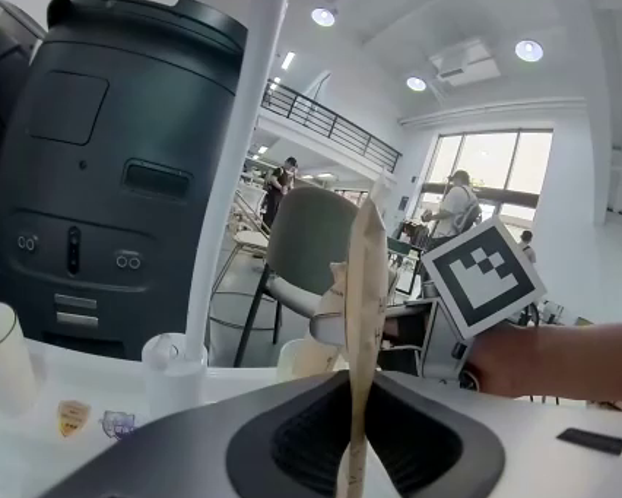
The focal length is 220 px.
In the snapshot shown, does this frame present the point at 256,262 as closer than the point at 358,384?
No

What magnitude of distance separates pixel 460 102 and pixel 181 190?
637.3 cm

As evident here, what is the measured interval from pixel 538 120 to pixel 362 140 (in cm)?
436.1

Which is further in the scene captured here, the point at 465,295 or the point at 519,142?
the point at 519,142

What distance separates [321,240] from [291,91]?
6.000 m

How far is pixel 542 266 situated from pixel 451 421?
4.626m

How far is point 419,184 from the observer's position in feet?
18.362

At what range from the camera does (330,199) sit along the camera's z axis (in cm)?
52.5

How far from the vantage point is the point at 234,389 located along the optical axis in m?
0.246

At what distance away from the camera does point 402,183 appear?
6.103 meters

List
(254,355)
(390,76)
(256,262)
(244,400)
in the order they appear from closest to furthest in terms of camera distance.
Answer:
(244,400) < (254,355) < (256,262) < (390,76)

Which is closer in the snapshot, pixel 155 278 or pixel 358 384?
pixel 358 384

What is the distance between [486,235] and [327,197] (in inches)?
17.00

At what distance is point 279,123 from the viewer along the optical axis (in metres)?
5.019

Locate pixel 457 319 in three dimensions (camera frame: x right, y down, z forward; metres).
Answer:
(0.090, 0.044, 0.113)

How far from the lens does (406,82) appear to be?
467.2 centimetres

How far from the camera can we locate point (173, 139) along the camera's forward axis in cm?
37.3

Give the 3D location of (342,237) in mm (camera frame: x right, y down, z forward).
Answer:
(77, -30, 548)

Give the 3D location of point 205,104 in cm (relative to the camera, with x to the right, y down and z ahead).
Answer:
(-21.4, -27.8, 38.4)

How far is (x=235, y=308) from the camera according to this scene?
1.442 m

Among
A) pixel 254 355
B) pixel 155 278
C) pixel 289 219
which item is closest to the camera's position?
pixel 155 278

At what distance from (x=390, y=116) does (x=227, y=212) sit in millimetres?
7123

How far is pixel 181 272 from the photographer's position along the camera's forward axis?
0.459 metres
